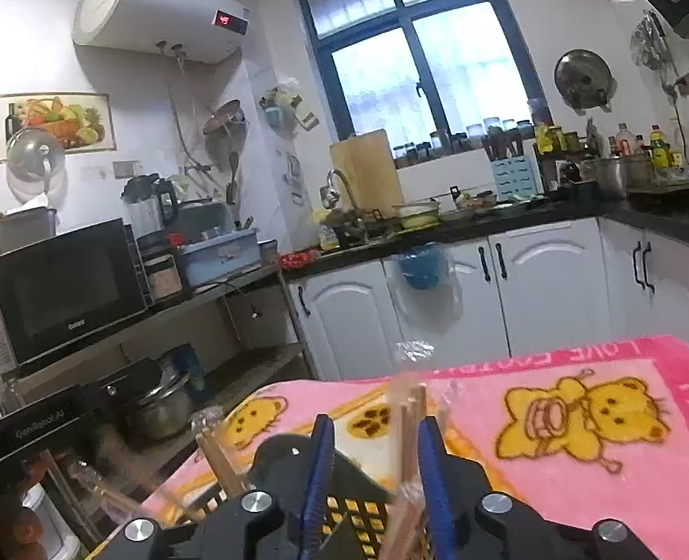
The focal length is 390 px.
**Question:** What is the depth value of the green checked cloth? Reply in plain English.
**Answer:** This photo doesn't show any green checked cloth.

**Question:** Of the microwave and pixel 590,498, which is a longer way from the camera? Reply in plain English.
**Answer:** The microwave is the farther one.

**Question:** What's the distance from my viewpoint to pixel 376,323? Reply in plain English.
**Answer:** The camera is 1.55 m from pixel 376,323.

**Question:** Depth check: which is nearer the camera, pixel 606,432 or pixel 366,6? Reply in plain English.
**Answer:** Pixel 606,432, by the look of it.

